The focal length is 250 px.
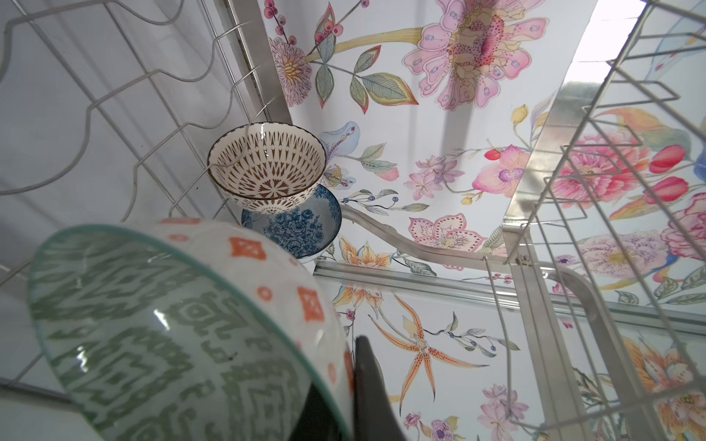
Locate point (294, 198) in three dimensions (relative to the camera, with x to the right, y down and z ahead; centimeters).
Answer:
(-4.4, -0.9, 22.3)

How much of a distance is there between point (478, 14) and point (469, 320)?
0.548 meters

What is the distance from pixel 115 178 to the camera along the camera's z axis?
15.7 cm

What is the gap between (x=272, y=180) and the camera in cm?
28.8

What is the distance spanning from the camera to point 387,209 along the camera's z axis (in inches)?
20.17

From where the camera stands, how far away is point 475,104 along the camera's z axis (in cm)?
33.8

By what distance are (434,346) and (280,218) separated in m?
0.442

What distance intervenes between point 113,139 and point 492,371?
66.0cm

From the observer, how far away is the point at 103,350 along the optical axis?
101 millimetres

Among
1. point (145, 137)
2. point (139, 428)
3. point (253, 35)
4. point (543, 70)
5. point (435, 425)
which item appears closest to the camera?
point (139, 428)

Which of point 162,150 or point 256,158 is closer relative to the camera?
point 162,150

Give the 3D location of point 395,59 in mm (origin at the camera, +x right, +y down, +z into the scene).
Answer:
(68, -185, 325)

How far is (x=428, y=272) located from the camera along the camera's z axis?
608 millimetres

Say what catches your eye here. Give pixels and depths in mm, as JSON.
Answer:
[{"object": "grey-green geometric bowl", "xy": [172, 324], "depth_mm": 114}, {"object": "blue floral bowl", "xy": [298, 225], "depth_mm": 343}, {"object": "white lattice bowl", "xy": [267, 168], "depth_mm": 293}]

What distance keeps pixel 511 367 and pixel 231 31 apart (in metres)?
0.693

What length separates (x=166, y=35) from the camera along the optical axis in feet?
0.590

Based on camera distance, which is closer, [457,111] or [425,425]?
[457,111]

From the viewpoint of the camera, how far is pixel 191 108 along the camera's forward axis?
205 mm
